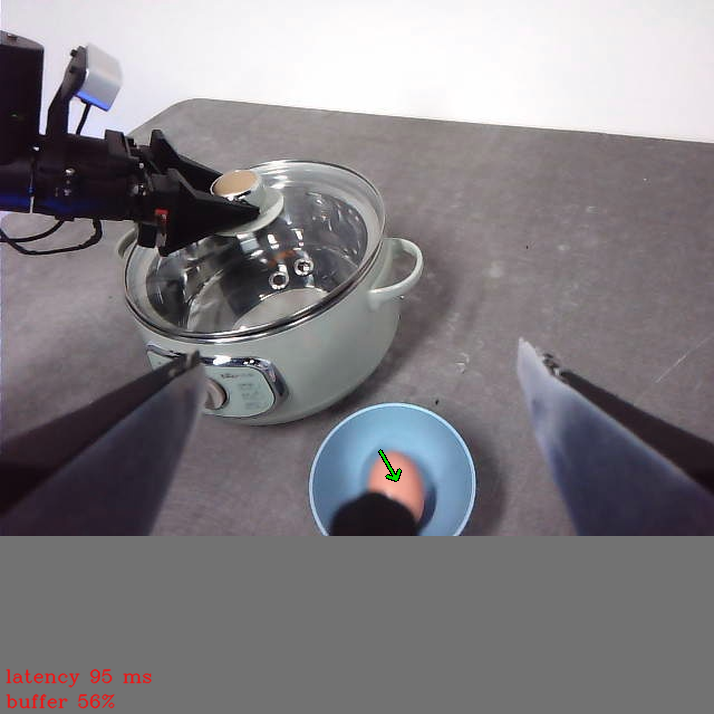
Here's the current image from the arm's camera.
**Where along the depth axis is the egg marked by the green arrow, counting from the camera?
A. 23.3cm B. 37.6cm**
B.

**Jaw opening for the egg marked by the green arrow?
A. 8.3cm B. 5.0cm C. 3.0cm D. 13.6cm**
C.

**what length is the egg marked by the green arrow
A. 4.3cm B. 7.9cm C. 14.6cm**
A.

